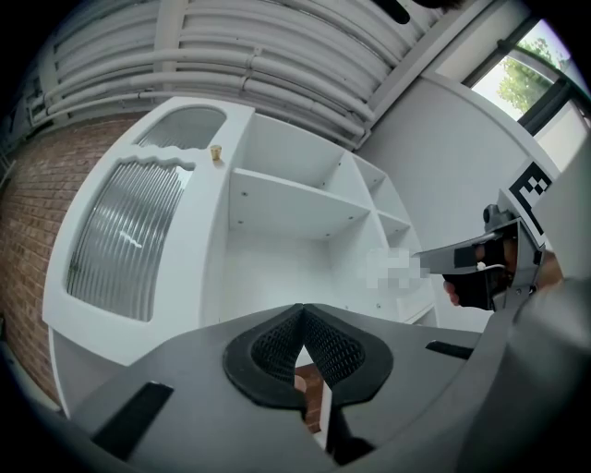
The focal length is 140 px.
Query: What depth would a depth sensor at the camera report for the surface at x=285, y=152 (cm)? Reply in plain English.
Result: I'd estimate 52.0 centimeters.
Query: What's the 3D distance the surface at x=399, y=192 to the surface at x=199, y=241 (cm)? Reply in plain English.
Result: approx 118.2 centimeters
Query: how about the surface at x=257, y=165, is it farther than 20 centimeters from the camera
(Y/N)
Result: Y
